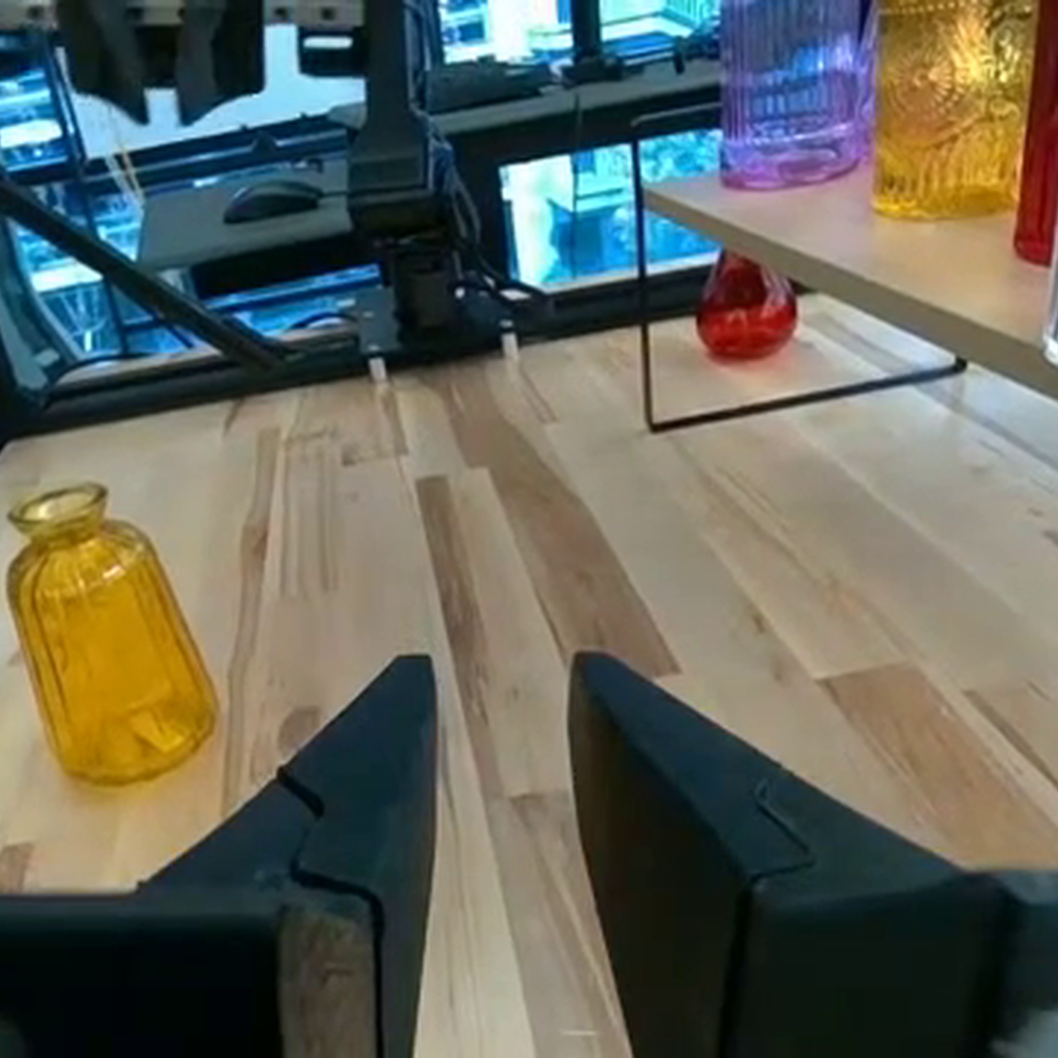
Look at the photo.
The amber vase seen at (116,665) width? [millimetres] Just about 57 millimetres.
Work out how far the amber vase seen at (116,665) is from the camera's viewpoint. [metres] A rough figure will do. I'd estimate 0.35 metres.
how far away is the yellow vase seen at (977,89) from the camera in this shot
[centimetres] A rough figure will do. That's 33 centimetres.
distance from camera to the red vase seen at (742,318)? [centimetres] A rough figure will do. That's 66 centimetres.
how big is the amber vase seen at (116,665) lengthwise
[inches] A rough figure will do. Roughly 4 inches at its longest.
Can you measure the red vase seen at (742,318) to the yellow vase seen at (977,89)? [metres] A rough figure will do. The distance is about 0.33 metres.
